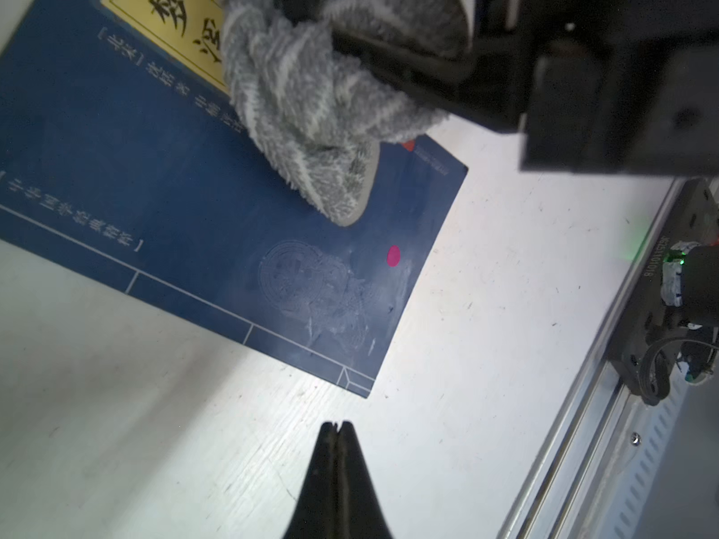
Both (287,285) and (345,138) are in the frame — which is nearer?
(345,138)

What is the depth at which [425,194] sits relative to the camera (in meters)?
0.188

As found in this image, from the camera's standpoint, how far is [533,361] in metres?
0.230

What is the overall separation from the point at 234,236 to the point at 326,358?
0.248 ft

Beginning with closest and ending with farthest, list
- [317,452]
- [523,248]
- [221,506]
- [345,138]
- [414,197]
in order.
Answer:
1. [317,452]
2. [345,138]
3. [221,506]
4. [414,197]
5. [523,248]

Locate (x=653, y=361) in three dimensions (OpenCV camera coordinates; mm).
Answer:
(243, 71, 268)

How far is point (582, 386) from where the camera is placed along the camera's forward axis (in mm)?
254

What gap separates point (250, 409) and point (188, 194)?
0.330 feet

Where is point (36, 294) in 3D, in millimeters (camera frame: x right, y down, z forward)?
(-128, 9, 111)

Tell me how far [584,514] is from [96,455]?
33.2 centimetres

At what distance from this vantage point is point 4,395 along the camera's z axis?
0.107 metres

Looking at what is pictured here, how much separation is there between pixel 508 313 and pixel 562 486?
0.138 m

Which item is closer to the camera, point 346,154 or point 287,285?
point 346,154

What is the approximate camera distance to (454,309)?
0.650 ft

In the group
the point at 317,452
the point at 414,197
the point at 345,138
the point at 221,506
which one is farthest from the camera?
the point at 414,197

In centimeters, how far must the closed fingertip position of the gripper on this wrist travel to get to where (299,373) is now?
6.5

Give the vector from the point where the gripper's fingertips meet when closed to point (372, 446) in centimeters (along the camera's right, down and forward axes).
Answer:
(1.3, 4.5, 7.8)

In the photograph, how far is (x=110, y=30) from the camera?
0.393ft

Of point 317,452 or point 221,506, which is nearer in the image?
point 317,452

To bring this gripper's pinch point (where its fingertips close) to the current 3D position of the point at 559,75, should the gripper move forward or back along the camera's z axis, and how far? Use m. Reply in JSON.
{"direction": "back", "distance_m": 0.026}

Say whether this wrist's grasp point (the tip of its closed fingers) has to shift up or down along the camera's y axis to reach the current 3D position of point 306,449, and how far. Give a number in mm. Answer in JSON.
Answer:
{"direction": "down", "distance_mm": 38}

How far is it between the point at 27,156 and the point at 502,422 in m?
0.289

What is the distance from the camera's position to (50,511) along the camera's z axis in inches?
4.45

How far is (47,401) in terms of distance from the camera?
113mm

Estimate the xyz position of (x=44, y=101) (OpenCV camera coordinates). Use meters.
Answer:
(-0.125, -0.063, 0.111)

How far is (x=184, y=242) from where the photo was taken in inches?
5.22

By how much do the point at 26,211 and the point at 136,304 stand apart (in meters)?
0.051
